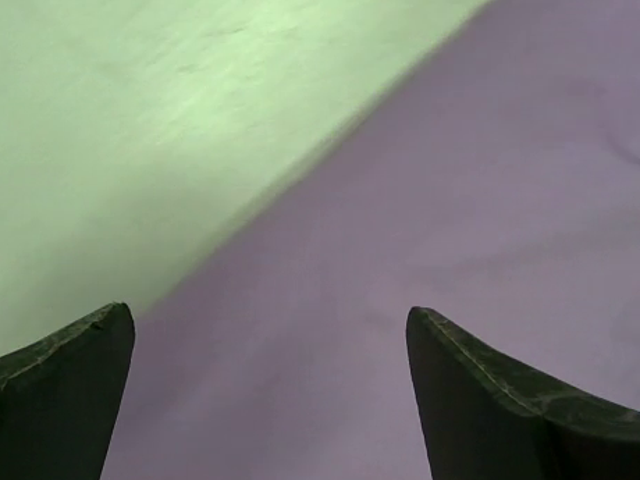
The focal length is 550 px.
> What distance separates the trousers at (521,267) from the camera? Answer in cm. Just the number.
28.1
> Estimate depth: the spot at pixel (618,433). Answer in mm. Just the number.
65
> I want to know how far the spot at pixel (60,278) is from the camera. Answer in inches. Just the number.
9.3
